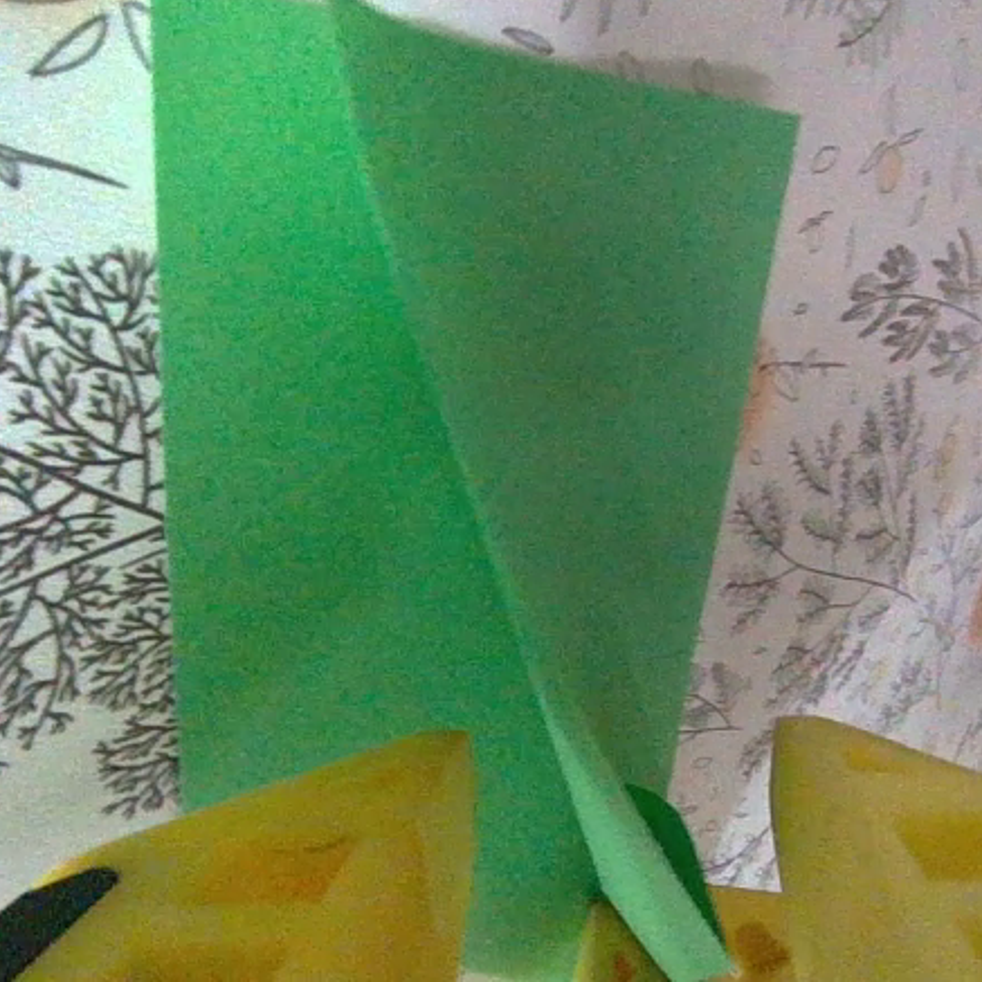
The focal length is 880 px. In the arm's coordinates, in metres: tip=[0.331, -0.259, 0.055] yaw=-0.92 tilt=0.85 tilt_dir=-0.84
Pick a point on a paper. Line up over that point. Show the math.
Paper: pixel (398, 567)
Spot straight below the gripper: (415, 634)
Gap right in the image ~ -0.002 m
Gap up in the image ~ 0.011 m
Image right, in the arm's axes = (cos(yaw), sin(yaw)) = (cos(-0.92), sin(-0.92)) = (0.606, -0.796)
Image up, in the arm's axes = (-sin(yaw), cos(yaw)) = (0.796, 0.606)
Move = gap right * image right + gap up * image up = -0.002 * (0.606, -0.796) + 0.011 * (0.796, 0.606) = (0.008, 0.008) m
New position = tip + move = (0.331, -0.259) + (0.008, 0.008) = (0.339, -0.251) m
Length of the move = sqrt(0.008**2 + 0.008**2) = 0.011 m
Lined up before moving (within 0.02 m)? 0.011 < 0.02, so yes
